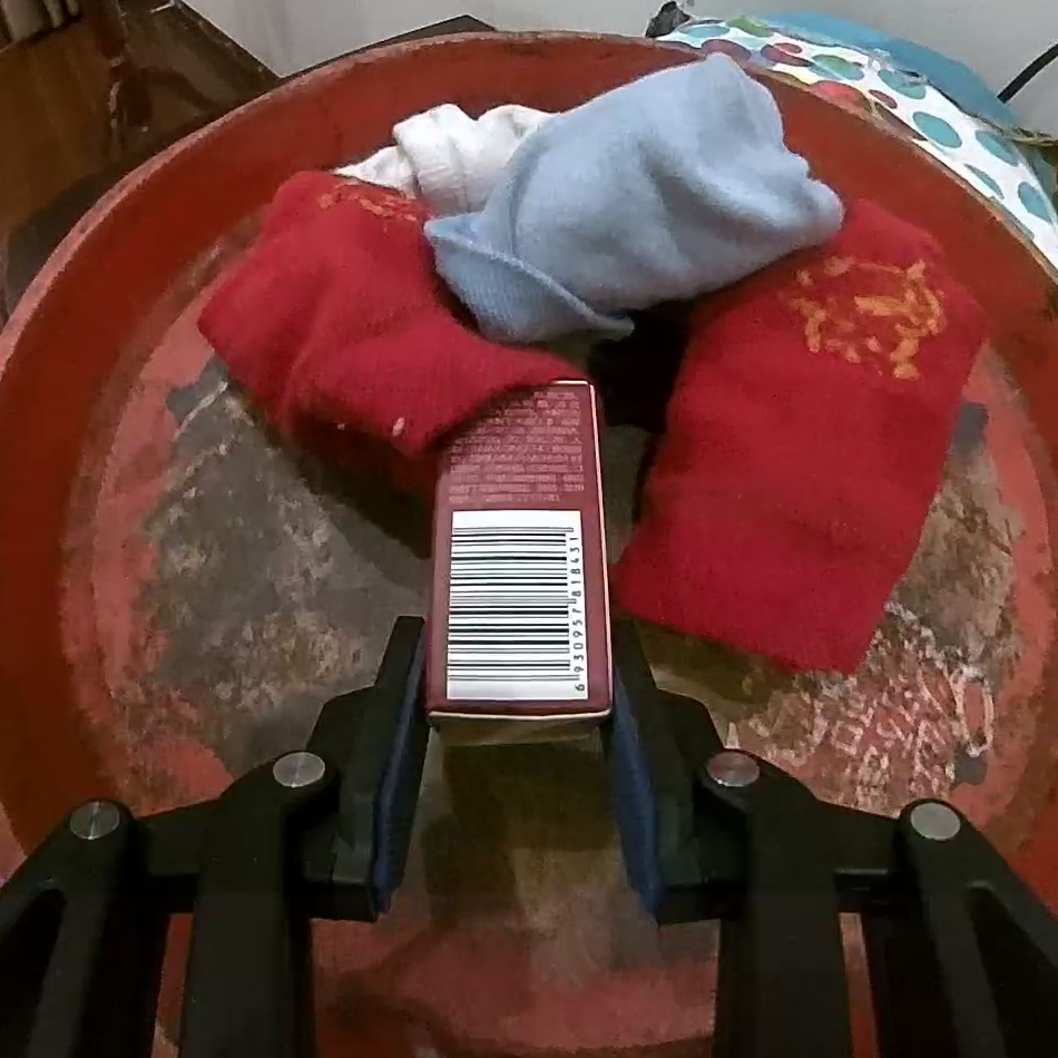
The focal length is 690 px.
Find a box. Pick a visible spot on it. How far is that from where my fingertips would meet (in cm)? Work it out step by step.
Where the fingertips would meet: pixel (518, 653), depth ~ 12.9 cm
Box: pixel (522, 554), depth ~ 11.1 cm
Ahead = object depth - fingertip depth = 11.1 - 12.9 = -1.8 cm
Right of the fingertips ~ 0.1 cm
Down from the fingertips ~ -2.2 cm
Distance = sqrt(ahead**2 + right**2 + down**2) = sqrt((-1.8)**2 + 0.1**2 + (-2.2)**2) = 2.8 cm
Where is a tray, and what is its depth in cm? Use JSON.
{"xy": [67, 421], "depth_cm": 15.9}
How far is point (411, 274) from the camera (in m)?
0.135
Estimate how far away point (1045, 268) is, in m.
0.168
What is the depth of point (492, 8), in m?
0.559
